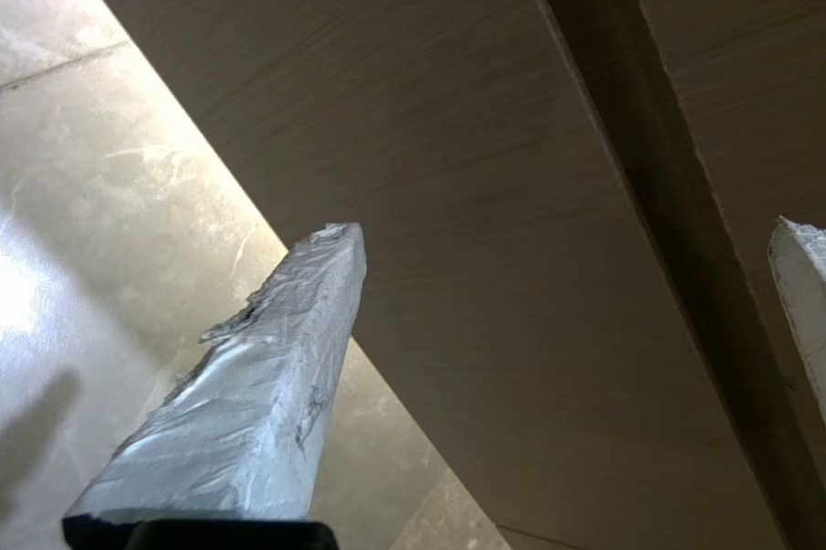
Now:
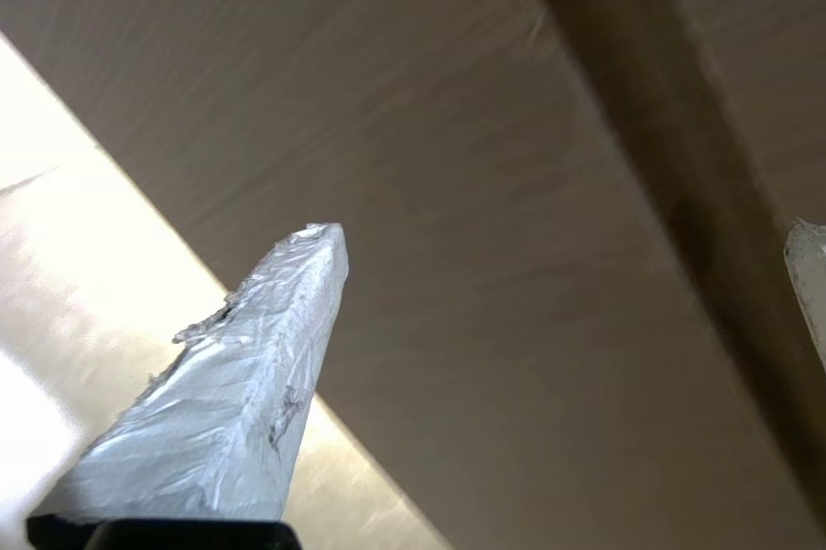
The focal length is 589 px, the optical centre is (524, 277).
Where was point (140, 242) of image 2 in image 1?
[153, 138]
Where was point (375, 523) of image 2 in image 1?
[356, 418]
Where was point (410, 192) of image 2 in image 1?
[396, 71]
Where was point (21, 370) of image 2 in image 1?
[44, 241]
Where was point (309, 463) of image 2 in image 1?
hidden
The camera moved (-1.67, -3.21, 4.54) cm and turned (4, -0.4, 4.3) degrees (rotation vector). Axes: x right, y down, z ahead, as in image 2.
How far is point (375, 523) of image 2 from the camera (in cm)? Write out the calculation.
Same point in image 1: (356, 418)
Lens distortion: small
Without the rotation = (356, 418) rotated by (-4, 0.4, -4.3) degrees = (370, 474)
Parallax in y = 474 - 523 = -49 px
Pixels from centre = 474 - 277 = 197 px
Depth = (focal length × move down - pixels from centre × move ahead) / parallax = (589 × (-3.21) - 197 × 4.54) / (-49) = (-1890.69 - 894.38) / (-49) = -2785.07 / (-49) = 56.8 cm
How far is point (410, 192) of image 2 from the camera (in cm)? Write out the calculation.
Same point in image 1: (396, 71)
Lens distortion: small
Without the rotation = (396, 71) rotated by (-4, 0.4, -4.3) degrees = (390, 126)
Parallax in y = 126 - 192 = -66 px
Pixels from centre = 126 - 277 = -151 px
Depth = (focal length × move down - pixels from centre × move ahead) / parallax = (589 × (-3.21) - (-151) × 4.54) / (-66) = (-1890.69 - (-685.54)) / (-66) = -1205.15 / (-66) = 18.3 cm
